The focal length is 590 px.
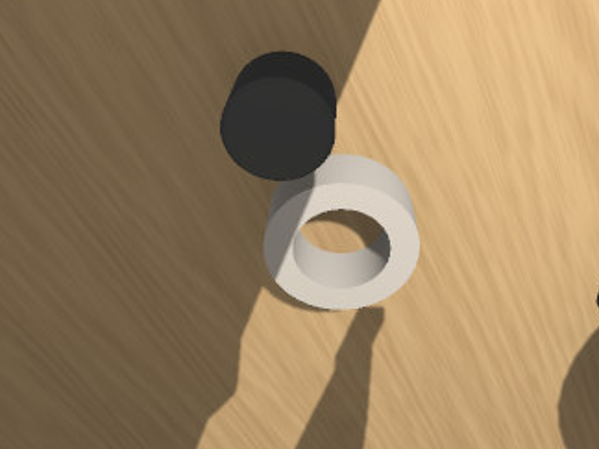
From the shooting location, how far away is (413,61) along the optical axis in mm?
176

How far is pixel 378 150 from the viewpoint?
0.195m

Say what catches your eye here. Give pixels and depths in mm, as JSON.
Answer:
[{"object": "cylinder", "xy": [280, 117], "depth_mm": 163}]

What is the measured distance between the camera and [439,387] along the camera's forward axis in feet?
0.846

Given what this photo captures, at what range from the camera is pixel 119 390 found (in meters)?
0.267

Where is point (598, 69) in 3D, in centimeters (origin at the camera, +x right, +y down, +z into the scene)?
(9.4, -4.8, 17.3)

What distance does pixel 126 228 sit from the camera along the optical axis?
0.218 meters

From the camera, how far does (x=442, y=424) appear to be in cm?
27.1

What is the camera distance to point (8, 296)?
23.9 cm

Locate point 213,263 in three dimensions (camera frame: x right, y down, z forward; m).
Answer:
(-0.031, 0.013, 0.226)

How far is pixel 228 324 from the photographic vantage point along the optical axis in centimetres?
24.3
